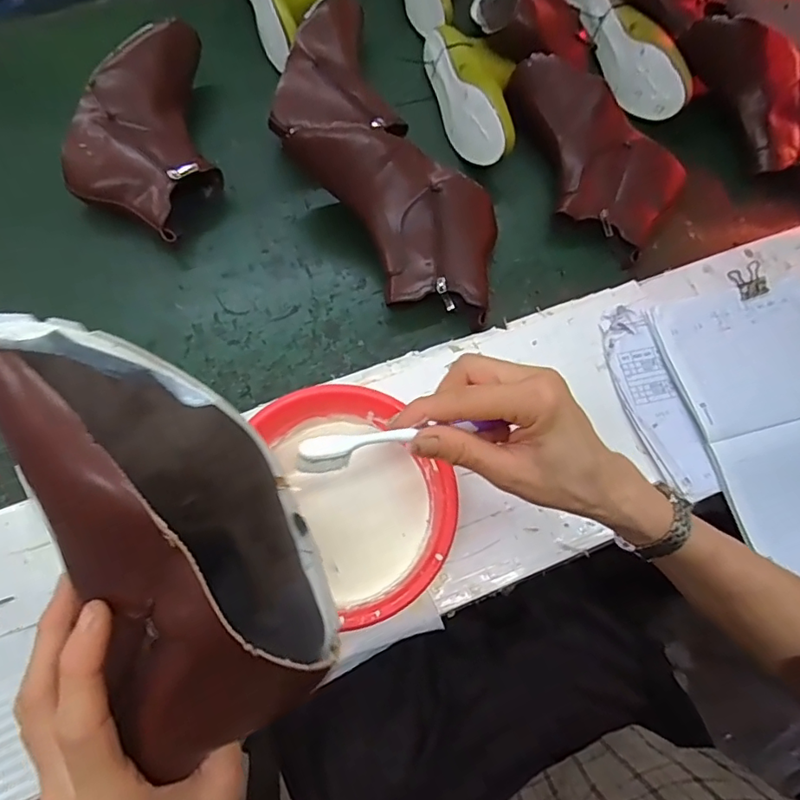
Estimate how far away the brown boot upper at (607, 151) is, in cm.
66.2
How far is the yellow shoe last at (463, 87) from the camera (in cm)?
69.4
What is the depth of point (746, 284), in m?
0.589
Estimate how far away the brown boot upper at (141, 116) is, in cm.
63.9
